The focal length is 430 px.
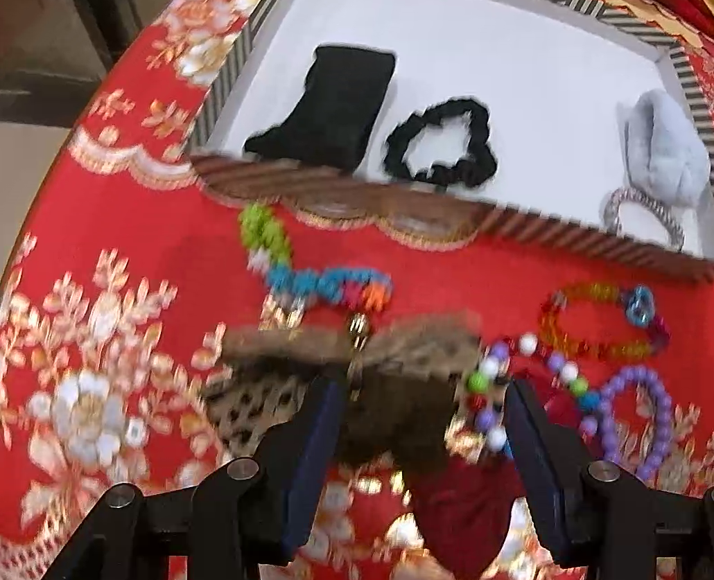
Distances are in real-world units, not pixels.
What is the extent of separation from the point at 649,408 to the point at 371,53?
0.260m

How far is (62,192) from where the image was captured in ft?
0.685

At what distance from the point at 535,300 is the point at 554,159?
0.094 meters

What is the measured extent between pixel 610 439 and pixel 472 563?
89 mm

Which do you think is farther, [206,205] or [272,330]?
[206,205]

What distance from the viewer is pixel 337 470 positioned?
0.603ft

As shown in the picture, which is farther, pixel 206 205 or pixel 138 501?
pixel 206 205

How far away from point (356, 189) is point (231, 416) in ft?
0.389

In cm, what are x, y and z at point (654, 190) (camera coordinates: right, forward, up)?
(18.2, 21.3, 6.3)

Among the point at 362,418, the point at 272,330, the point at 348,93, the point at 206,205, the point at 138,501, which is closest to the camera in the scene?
the point at 138,501

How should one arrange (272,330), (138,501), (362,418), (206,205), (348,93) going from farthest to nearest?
(206,205) > (348,93) > (272,330) > (362,418) > (138,501)

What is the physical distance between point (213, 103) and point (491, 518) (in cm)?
24.4

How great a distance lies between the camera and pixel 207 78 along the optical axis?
0.808 feet

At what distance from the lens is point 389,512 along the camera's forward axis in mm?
178

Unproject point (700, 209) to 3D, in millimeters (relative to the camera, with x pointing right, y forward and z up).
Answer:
(239, 225, 58)

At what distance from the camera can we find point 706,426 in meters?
0.191

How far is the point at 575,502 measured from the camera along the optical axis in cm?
6.7

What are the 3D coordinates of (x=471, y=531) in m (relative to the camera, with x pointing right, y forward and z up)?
(0.047, 0.162, -0.107)

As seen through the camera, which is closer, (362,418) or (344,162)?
(362,418)

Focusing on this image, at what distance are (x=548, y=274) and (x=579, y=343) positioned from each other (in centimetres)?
4.1

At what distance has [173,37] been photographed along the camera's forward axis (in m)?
0.248

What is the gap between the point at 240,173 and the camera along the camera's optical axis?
0.652ft

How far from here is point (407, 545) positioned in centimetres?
17.3
